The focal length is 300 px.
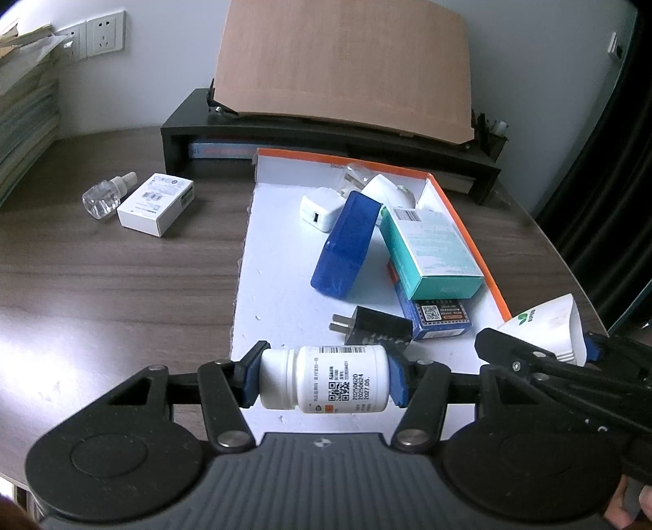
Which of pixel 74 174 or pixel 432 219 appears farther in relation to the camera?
pixel 74 174

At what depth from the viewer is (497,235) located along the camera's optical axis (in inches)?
16.05

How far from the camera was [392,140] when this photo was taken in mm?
364

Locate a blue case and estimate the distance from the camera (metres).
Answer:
[346, 245], 0.233 metres

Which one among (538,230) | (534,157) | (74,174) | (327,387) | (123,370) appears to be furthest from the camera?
(534,157)

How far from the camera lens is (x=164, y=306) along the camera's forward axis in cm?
23.2

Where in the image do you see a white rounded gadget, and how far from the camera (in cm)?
(387,190), 31.5 cm

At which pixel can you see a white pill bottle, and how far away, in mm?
(326, 381), 118 mm

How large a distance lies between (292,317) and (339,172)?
8.08 inches

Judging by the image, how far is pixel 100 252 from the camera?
0.252m

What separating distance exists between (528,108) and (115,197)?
0.826 metres

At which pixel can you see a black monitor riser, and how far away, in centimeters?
(326,135), 34.1 centimeters

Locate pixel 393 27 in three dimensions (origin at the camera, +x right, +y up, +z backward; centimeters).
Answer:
(10.3, 38.1, -33.4)

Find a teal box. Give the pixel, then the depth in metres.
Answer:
[432, 253], 0.255 metres

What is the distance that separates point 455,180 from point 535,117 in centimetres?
40.0

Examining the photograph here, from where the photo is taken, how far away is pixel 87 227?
27.1 centimetres

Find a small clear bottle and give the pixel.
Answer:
[107,196]

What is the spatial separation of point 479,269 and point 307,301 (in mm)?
158

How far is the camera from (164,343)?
21.1 centimetres

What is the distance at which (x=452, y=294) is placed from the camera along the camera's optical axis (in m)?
0.257

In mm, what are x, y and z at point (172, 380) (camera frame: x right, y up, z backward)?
(-52, -34, -90)

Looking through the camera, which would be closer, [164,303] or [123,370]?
[123,370]

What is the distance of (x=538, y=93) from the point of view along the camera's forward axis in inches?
19.04
